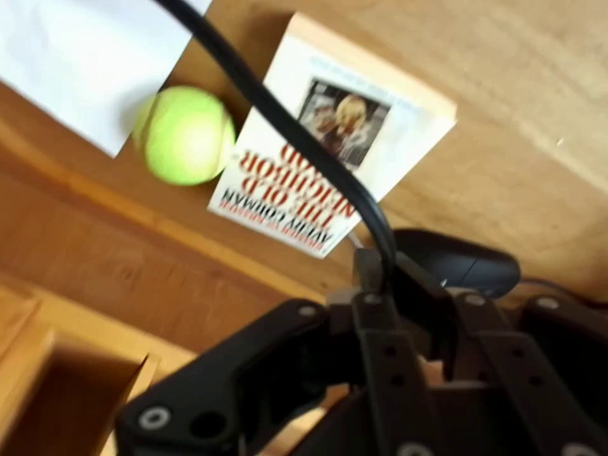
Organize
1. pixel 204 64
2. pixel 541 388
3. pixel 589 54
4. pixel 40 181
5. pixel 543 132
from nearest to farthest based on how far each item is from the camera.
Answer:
pixel 541 388
pixel 589 54
pixel 543 132
pixel 204 64
pixel 40 181

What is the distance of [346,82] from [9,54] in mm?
215

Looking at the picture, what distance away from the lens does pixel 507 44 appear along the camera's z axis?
230 mm

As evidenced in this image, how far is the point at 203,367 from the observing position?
9.8 centimetres

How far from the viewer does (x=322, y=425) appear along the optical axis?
86mm

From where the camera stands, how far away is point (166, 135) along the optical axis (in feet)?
0.90

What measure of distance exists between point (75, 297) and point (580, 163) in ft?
1.31

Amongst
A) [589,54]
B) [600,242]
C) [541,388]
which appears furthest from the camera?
[600,242]

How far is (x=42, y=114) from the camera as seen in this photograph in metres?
0.37

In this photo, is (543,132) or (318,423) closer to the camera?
(318,423)

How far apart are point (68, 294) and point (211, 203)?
163mm

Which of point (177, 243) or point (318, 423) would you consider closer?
point (318, 423)

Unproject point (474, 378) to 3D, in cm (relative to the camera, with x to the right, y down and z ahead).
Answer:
(3.5, 3.1, 9.6)

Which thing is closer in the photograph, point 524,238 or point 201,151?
point 201,151

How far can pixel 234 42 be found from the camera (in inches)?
10.72

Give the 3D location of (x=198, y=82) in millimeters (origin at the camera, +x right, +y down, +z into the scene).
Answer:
(-68, -94, 298)

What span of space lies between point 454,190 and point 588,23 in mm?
127

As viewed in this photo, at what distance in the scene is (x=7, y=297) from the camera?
9.90 inches

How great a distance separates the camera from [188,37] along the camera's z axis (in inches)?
10.76

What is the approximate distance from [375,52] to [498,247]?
0.593ft

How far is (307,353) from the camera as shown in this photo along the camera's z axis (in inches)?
4.57

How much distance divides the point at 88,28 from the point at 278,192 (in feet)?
0.51

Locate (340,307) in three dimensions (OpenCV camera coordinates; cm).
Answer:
(1.0, 2.3, 13.2)
